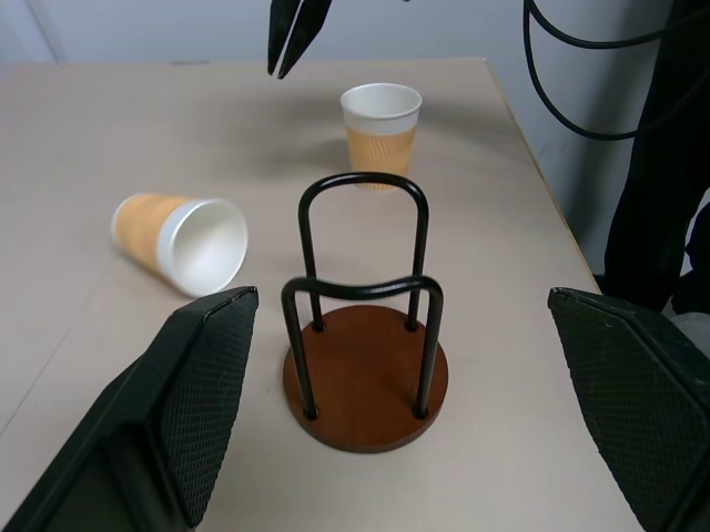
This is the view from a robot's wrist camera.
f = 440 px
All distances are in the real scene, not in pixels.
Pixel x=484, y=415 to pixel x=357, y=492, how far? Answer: 8.5 cm
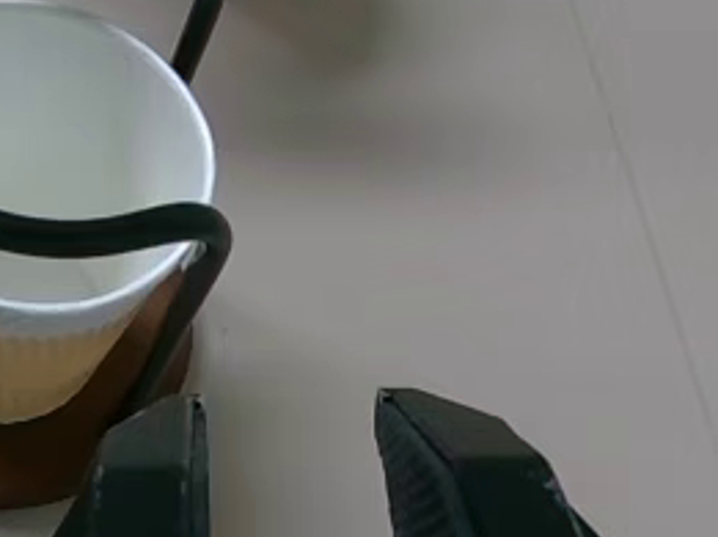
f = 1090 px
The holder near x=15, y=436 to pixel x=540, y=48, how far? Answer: 25.4 cm
